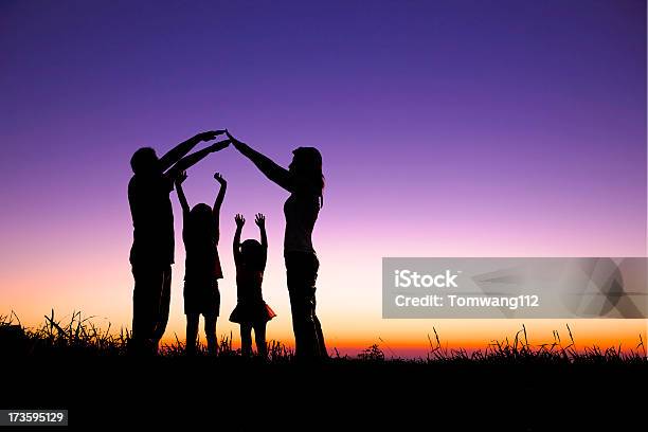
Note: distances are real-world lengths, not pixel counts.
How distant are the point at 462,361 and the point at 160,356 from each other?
398 cm

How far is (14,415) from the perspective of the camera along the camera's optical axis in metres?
5.22

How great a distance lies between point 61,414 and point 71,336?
3743 millimetres

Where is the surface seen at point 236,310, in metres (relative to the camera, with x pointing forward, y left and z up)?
(10.70, 1.47, -1.60)

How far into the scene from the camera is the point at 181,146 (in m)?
8.14

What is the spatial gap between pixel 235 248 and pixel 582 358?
5425mm

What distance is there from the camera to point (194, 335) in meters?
9.41

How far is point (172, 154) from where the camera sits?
800cm

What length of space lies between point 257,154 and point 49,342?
3.61 m

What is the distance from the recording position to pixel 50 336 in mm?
8445

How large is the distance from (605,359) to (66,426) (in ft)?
21.8

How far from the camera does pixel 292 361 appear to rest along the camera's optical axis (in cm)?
809

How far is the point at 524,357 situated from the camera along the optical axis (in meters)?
8.20

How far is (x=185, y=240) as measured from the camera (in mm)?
9680

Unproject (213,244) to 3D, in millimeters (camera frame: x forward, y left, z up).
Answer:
(9703, 1690, -429)

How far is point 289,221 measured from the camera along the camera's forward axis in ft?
24.4

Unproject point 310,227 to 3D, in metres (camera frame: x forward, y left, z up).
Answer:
(7.55, 0.16, -0.13)

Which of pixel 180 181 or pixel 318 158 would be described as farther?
pixel 180 181

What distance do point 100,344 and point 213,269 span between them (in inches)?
80.2
